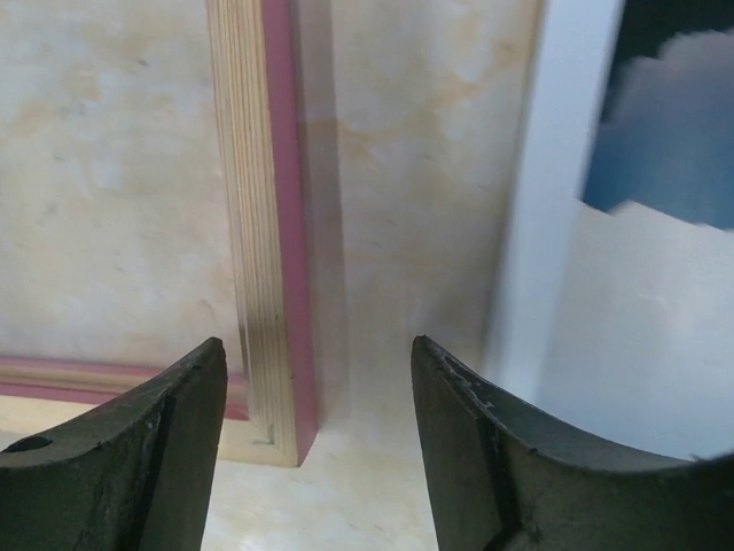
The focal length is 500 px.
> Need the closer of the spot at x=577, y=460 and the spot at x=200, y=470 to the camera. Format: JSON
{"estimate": "spot at x=577, y=460"}
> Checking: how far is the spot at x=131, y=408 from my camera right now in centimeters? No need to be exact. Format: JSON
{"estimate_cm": 9}
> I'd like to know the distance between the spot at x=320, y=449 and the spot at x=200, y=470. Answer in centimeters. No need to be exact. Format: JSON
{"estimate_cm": 6}
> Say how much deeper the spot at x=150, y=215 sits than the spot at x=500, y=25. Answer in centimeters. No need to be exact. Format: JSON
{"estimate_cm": 3}
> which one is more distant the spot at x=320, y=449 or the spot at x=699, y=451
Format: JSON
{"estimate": "spot at x=320, y=449"}
